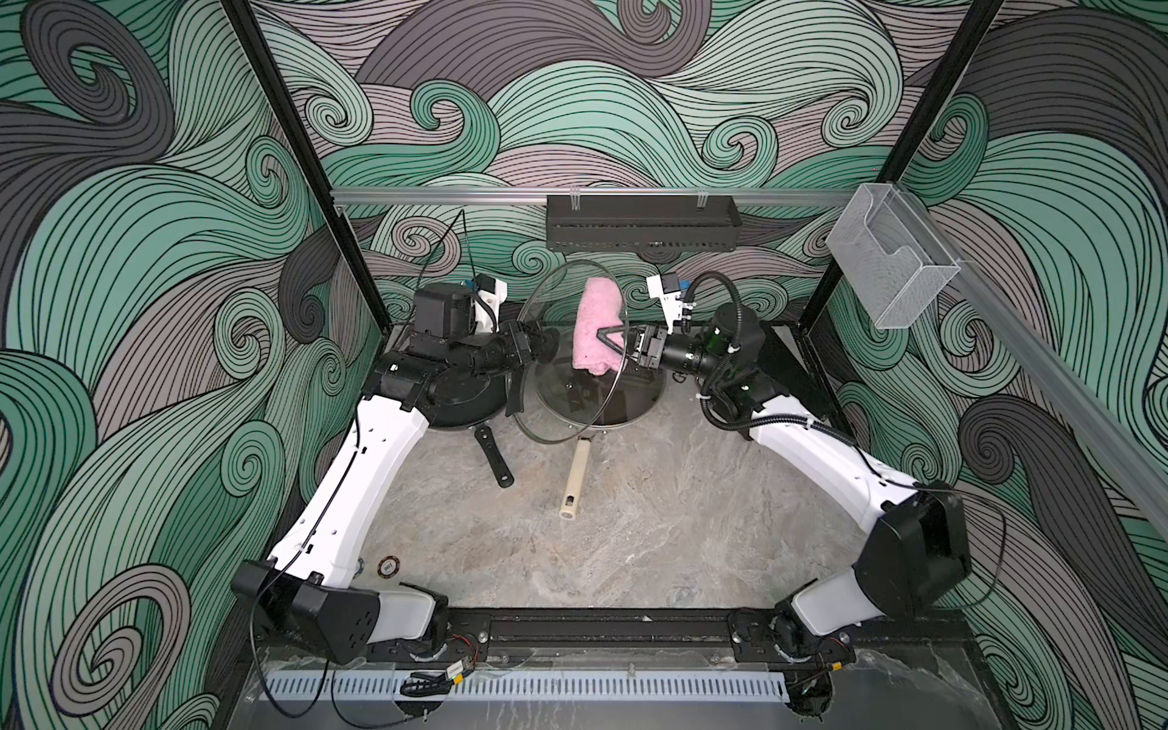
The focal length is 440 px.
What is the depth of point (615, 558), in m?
0.837
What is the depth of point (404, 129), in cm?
87.5
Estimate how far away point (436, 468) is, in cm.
96.0
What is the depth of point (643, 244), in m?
0.908
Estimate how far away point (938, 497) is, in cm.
43.4
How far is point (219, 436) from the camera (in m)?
0.705
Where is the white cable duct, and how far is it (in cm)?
(555, 686), 71.1 cm
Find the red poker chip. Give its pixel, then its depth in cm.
(388, 566), 82.6 cm
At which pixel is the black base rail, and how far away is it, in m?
(744, 634), 0.738 m
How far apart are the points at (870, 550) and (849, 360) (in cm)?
76.8
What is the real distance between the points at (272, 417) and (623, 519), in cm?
70.1
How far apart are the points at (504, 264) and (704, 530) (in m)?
0.775
